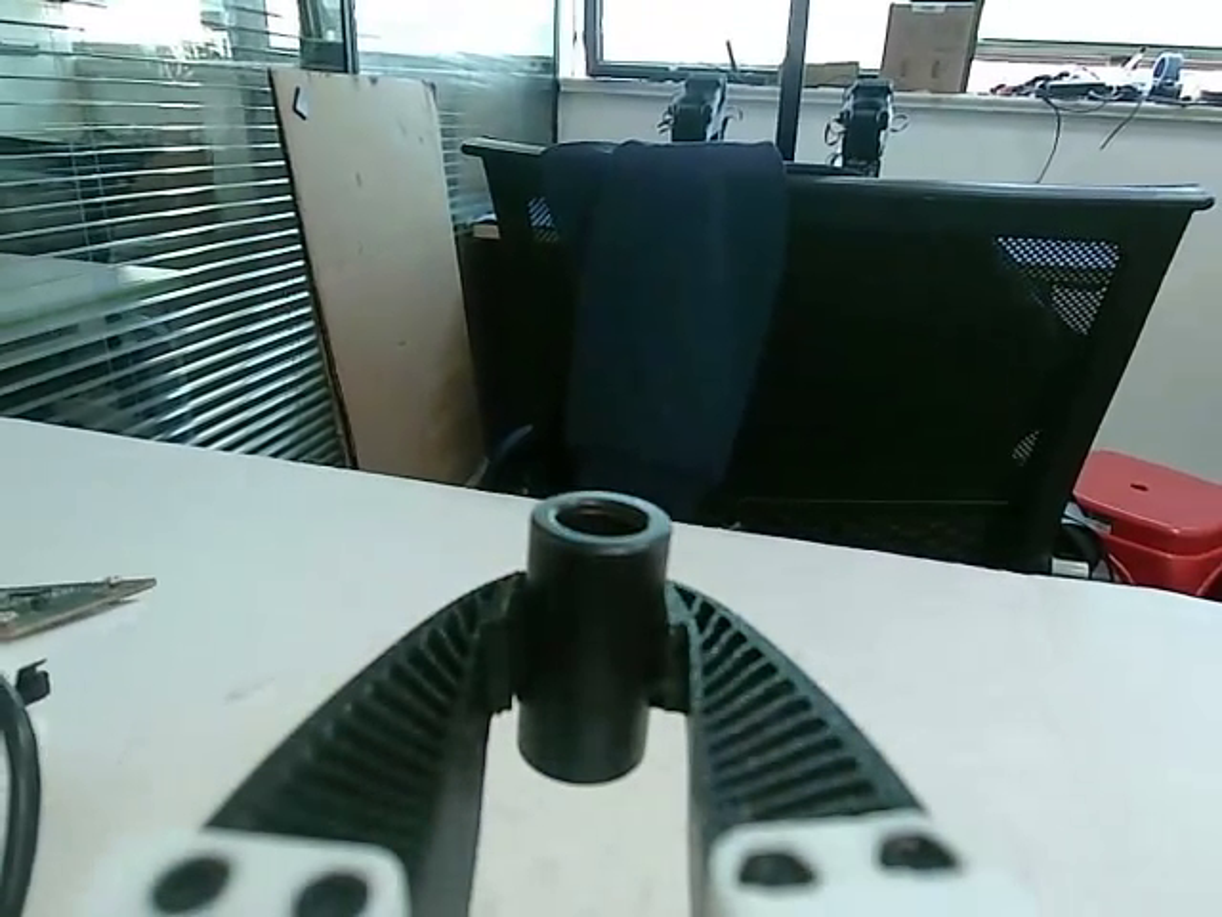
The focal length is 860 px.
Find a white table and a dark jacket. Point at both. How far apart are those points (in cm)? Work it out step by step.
White table: pixel (1070, 709), depth: about 33.4 cm
Dark jacket: pixel (669, 308), depth: about 66.3 cm
Difference in the image plane: about 25.5 cm
Depth difference = 66.3 - 33.4 = 32.9 cm
Total distance = sqrt(difference in the image plane^2 + depth difference^2) = sqrt(25.5^2 + 32.9^2) = 41.6 cm
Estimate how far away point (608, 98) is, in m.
2.344
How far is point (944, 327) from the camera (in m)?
0.694
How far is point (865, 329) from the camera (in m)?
0.696
